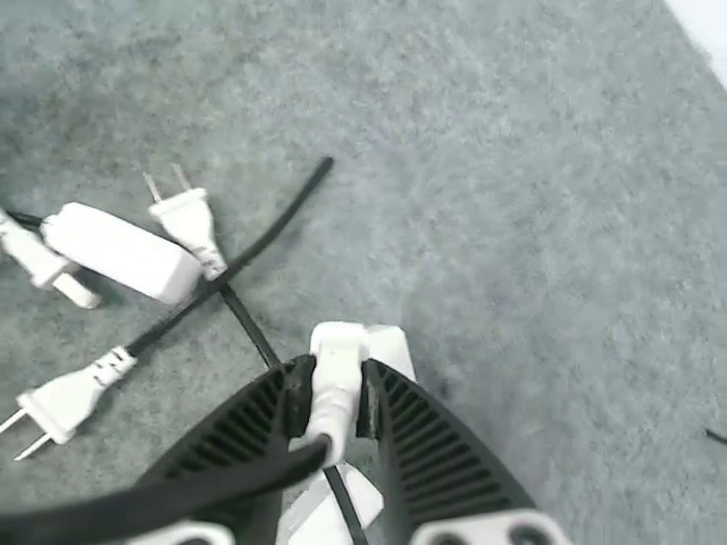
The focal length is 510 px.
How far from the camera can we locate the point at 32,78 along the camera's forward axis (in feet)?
0.682

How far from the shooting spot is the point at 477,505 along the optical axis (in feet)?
0.256

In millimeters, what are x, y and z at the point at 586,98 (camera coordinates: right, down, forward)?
(120, -99, 289)

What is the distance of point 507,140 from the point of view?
0.272m

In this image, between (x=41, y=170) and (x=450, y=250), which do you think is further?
(x=450, y=250)

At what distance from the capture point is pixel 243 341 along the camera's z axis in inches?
8.82

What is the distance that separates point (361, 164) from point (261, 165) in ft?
0.156

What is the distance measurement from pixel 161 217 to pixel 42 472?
10.9 centimetres

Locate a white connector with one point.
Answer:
(353, 344)

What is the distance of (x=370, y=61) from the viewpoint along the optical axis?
9.94 inches

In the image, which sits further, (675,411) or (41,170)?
(675,411)

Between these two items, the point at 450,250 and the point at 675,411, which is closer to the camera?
the point at 450,250

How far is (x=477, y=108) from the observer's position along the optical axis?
0.879 ft

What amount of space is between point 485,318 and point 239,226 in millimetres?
128

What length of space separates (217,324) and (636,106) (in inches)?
10.36

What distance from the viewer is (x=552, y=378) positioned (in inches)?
10.52

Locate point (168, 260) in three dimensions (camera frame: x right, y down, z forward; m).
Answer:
(-0.076, -0.005, 0.191)

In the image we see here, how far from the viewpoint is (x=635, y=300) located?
0.942 feet
